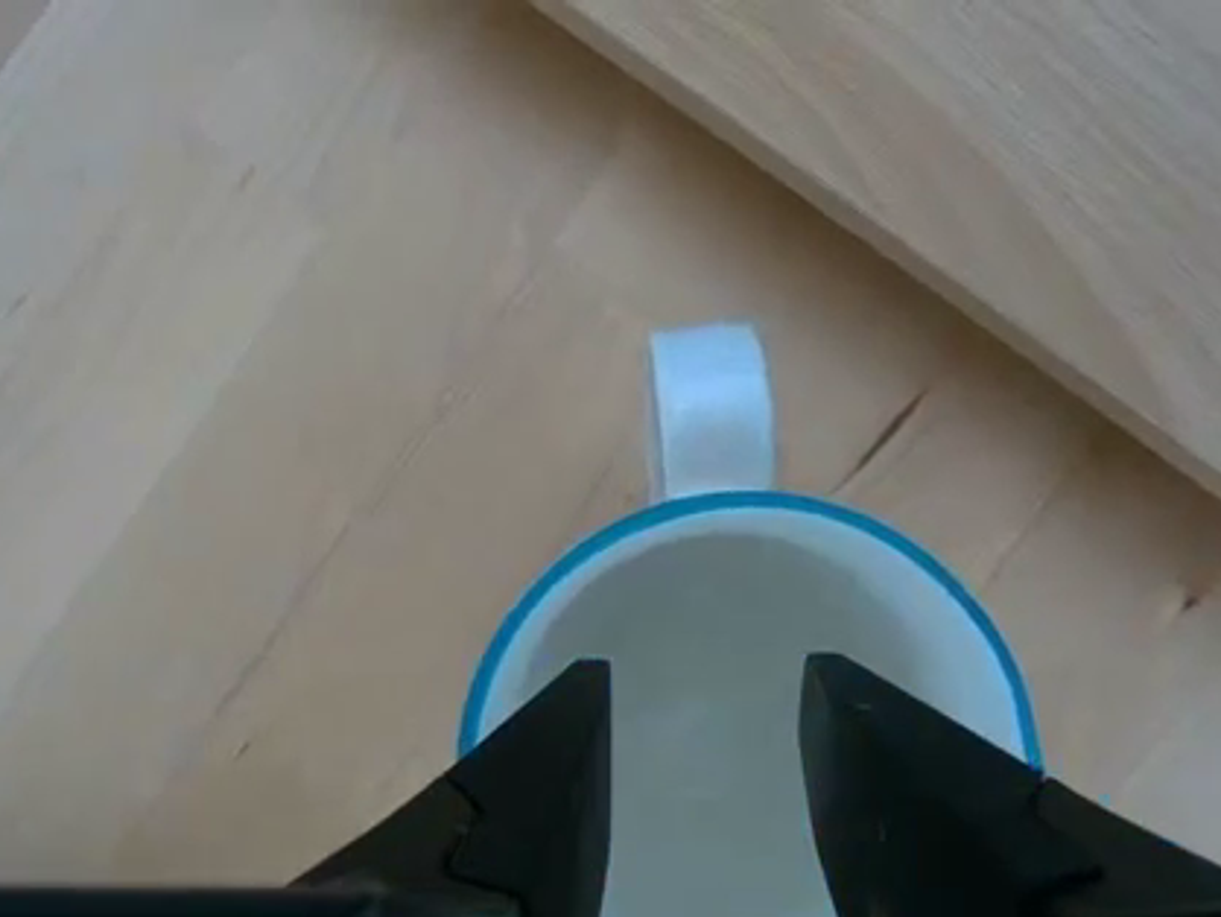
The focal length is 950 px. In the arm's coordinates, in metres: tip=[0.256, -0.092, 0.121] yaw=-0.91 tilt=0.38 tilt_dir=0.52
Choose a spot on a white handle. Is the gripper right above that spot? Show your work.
White handle: at (717, 454)
Spot straight below the gripper: (658, 673)
Error right in the picture ≈ 0.010 m
Error up in the picture ≈ 0.033 m
Picture right, in the arm's axes = (cos(yaw), sin(yaw)) = (cos(-0.91), sin(-0.91)) = (0.614, -0.790)
Picture up, in the arm's axes = (-sin(yaw), cos(yaw)) = (0.790, 0.614)
Move = error right × picture right + error up × picture up = 0.010 × (0.614, -0.790) + 0.033 × (0.790, 0.614) = (0.032, 0.012) m
Target = tip + move = (0.256, -0.092) + (0.032, 0.012) = (0.288, -0.080) m
Length of the move = √(0.032² + 0.012²) = 0.034 m
Lined up (within 0.02 m)? 0.034 ≥ 0.02, so no
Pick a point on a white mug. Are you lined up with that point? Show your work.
White mug: at (743, 579)
Spot straight below the gripper: (658, 673)
Error right in the picture ≈ 0.012 m
Error up in the picture ≈ 0.014 m
Picture right, in the arm's axes = (cos(yaw), sin(yaw)) = (cos(-0.91), sin(-0.91)) = (0.614, -0.790)
Picture up, in the arm's axes = (-sin(yaw), cos(yaw)) = (0.790, 0.614)
Move = error right × picture right + error up × picture up = 0.012 × (0.614, -0.790) + 0.014 × (0.790, 0.614) = (0.018, -0.001) m
Target = tip + move = (0.256, -0.092) + (0.018, -0.001) = (0.274, -0.093) m
Length of the move = √(0.018² + (-0.001)²) = 0.018 m
Lined up (within 0.02 m)? 0.018 < 0.02, so yes
